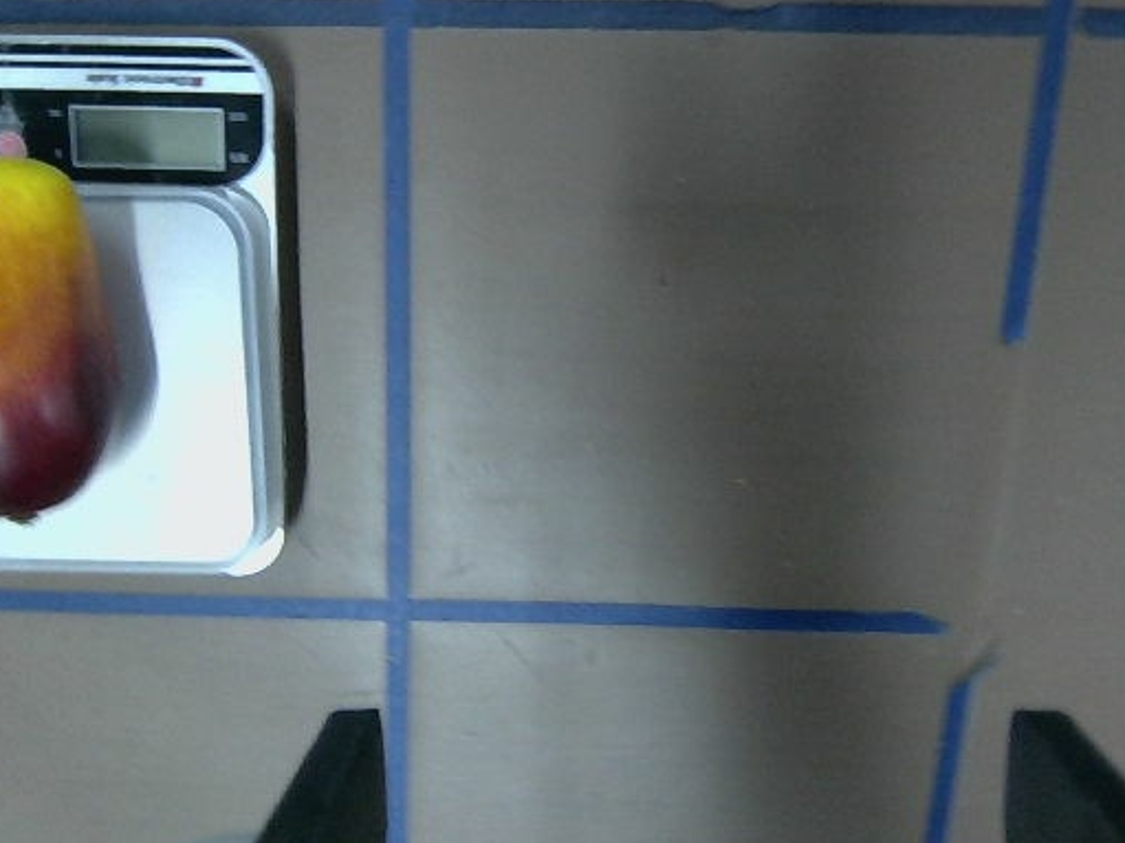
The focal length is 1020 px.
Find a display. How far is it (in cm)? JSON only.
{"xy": [148, 139], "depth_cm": 37.6}
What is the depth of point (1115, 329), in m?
0.404
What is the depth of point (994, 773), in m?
0.443
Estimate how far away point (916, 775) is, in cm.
44.4
